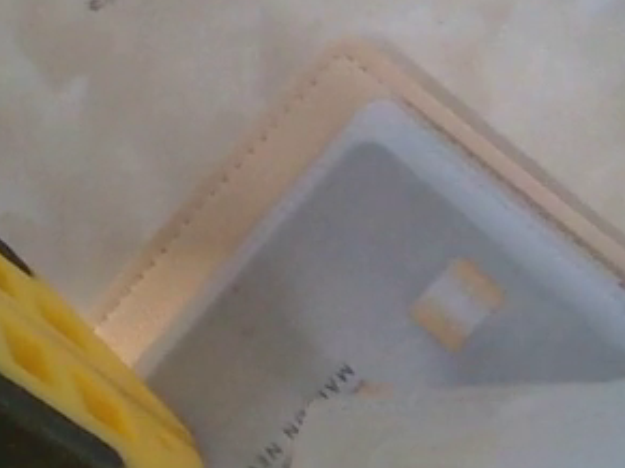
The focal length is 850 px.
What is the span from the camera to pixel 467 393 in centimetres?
12.1

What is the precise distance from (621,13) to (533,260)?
0.141 feet

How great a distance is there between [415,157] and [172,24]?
5.3 centimetres

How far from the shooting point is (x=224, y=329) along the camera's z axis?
13.7 centimetres

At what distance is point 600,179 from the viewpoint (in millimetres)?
129

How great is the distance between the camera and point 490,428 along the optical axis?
4.58 inches

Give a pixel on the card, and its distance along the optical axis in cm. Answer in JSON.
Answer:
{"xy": [329, 327], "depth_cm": 13.3}

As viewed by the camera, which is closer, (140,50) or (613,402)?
(613,402)

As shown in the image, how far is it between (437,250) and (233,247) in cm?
3.4

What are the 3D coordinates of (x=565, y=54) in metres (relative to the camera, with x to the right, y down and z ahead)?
(0.040, -0.029, 0.136)

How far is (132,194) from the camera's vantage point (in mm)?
148

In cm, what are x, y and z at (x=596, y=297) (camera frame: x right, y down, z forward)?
(4.2, 0.9, 12.4)

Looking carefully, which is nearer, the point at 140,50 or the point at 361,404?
the point at 361,404

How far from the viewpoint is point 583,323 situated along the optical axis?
12.3cm

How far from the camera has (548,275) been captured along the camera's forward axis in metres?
0.13

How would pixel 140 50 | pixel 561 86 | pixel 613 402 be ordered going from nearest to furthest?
pixel 613 402 < pixel 561 86 < pixel 140 50

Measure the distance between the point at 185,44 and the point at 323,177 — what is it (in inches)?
1.50

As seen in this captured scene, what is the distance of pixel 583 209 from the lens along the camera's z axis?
0.13 m
